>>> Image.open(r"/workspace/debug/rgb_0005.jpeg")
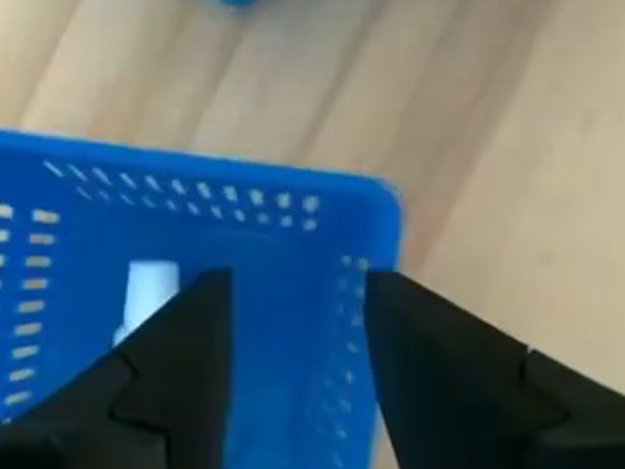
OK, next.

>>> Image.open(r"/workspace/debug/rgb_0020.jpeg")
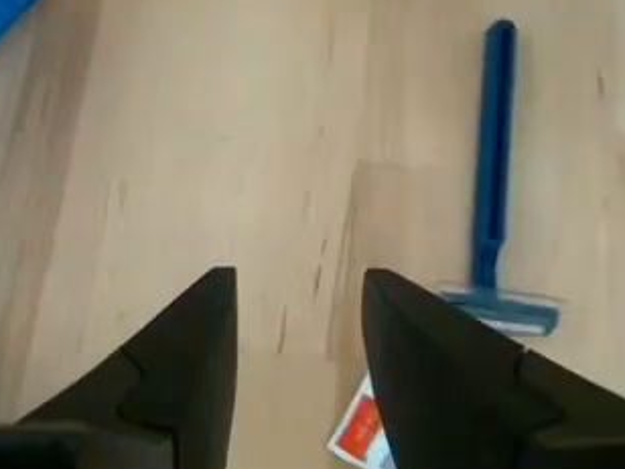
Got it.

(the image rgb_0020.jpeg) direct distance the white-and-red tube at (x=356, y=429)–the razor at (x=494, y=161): 0.105 metres
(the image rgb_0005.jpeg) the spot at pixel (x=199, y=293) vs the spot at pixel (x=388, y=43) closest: the spot at pixel (x=199, y=293)
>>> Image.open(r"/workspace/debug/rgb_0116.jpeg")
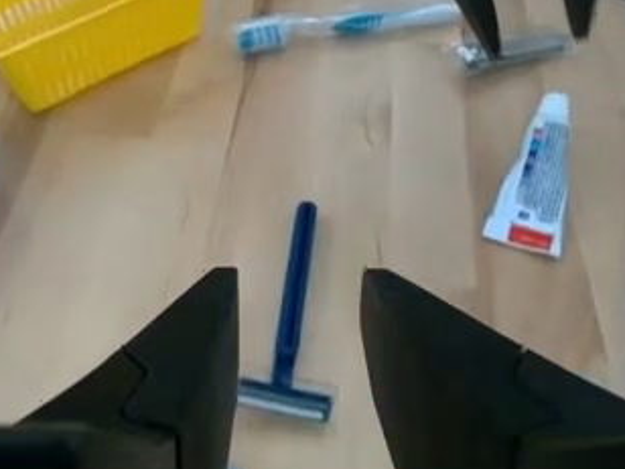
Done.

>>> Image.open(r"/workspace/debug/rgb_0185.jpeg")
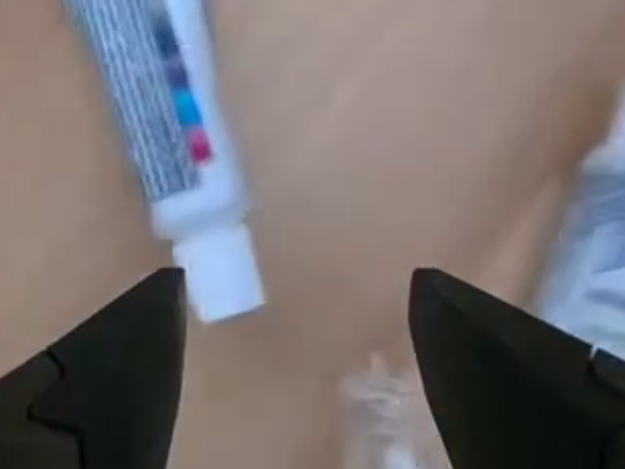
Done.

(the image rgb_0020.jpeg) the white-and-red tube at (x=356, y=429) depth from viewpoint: 0.227 metres
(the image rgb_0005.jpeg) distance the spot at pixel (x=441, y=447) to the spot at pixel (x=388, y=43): 0.159 metres
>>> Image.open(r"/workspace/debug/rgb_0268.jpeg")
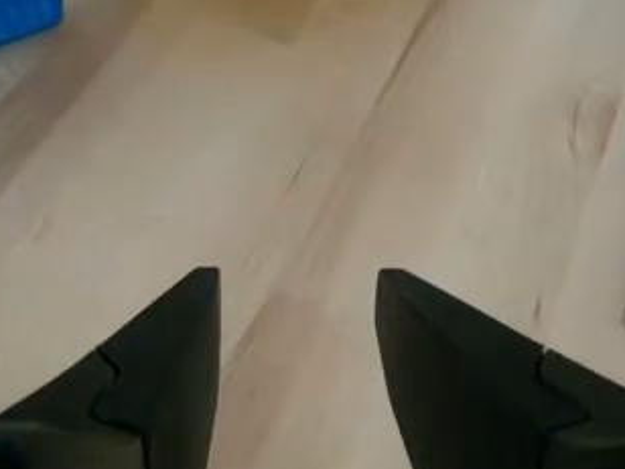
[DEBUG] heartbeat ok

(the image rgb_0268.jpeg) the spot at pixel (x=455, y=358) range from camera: 0.078 metres
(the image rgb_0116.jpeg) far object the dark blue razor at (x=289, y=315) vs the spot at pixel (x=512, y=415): the dark blue razor at (x=289, y=315)
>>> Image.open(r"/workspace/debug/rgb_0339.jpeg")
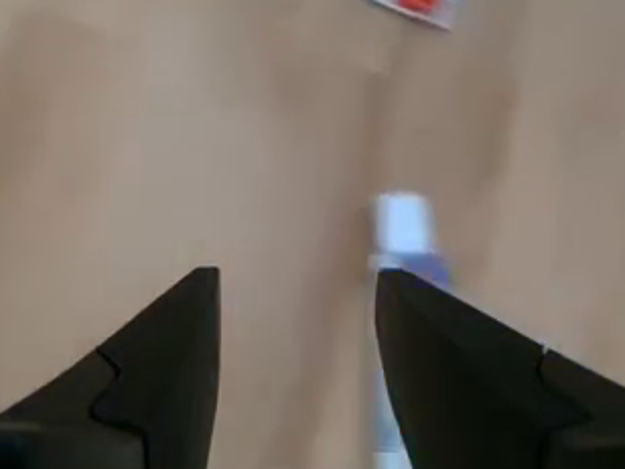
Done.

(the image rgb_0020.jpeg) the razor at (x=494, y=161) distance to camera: 0.242 metres
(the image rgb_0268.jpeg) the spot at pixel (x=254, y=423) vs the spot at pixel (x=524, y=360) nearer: the spot at pixel (x=524, y=360)
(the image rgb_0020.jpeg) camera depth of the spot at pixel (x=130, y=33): 0.259 metres
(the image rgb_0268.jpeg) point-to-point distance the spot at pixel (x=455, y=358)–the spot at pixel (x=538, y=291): 0.185 metres
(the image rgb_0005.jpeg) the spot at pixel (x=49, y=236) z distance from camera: 0.203 metres
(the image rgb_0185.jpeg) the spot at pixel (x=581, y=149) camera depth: 0.177 metres
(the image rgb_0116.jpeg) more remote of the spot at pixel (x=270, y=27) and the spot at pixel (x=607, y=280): the spot at pixel (x=270, y=27)
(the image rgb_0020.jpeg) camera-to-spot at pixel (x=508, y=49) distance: 0.247 metres
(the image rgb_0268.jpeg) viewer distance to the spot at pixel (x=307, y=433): 0.220 metres
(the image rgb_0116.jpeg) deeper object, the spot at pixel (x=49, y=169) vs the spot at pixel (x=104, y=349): the spot at pixel (x=49, y=169)
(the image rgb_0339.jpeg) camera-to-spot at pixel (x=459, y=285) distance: 0.245 metres
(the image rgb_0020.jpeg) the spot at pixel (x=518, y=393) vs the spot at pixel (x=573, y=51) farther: the spot at pixel (x=573, y=51)
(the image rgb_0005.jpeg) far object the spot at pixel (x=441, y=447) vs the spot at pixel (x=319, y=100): the spot at pixel (x=319, y=100)
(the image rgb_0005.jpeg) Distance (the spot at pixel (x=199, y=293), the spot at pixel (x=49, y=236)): 0.128 metres
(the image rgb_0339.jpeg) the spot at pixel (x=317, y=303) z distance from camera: 0.229 metres
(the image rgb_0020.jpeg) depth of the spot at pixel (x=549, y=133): 0.249 metres
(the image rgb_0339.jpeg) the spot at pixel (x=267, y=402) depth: 0.219 metres
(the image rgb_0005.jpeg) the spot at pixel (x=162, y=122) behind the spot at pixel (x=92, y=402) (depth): 0.149 metres
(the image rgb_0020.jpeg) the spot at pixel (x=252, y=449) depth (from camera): 0.229 metres
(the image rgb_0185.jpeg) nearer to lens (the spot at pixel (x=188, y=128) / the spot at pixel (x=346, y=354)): the spot at pixel (x=188, y=128)
